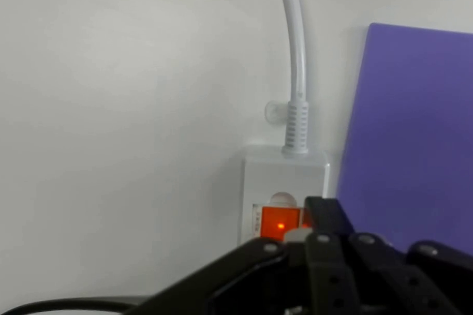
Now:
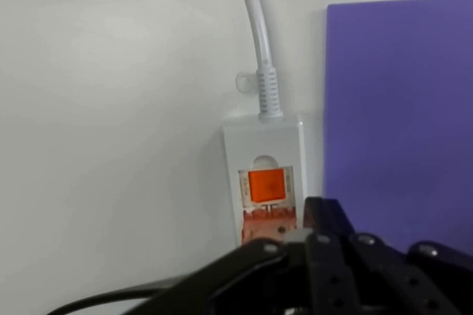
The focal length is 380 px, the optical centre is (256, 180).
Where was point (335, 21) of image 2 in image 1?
[375, 44]
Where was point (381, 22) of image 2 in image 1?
[422, 50]
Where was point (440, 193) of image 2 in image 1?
[453, 239]
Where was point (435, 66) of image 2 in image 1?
[470, 106]
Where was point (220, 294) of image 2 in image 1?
on the gripper
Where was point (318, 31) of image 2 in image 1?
[355, 49]
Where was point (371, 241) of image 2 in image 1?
on the gripper
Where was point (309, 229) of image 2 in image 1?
on the gripper
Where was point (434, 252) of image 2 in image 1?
on the gripper
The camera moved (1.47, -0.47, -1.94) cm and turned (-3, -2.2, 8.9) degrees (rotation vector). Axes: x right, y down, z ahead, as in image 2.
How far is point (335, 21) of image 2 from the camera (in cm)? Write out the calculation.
Same point in image 1: (375, 44)
Lens distortion: small
With the camera's turn undone = (375, 44) rotated by (3, 2.2, -8.9) degrees = (369, 1)
Disparity in x = 369 - 335 = 34 px
Pixels from centre = 369 - 256 = 113 px
Depth = (focal length * move right - pixels from centre * move ahead) / disparity = (380 * 1.47 - 113 * (-1.94)) / 34 = (558.6 - (-219.22)) / 34 = 777.82 / 34 = 22.9 cm
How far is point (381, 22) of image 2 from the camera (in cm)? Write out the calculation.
Same point in image 1: (422, 50)
Lens distortion: small
With the camera's turn undone = (422, 50) rotated by (3, 2.2, -8.9) degrees = (419, -1)
Disparity in x = 419 - 381 = 38 px
Pixels from centre = 419 - 256 = 163 px
Depth = (focal length * move right - pixels from centre * move ahead) / disparity = (380 * 1.47 - 163 * (-1.94)) / 38 = (558.6 - (-316.22)) / 38 = 874.82 / 38 = 23.0 cm
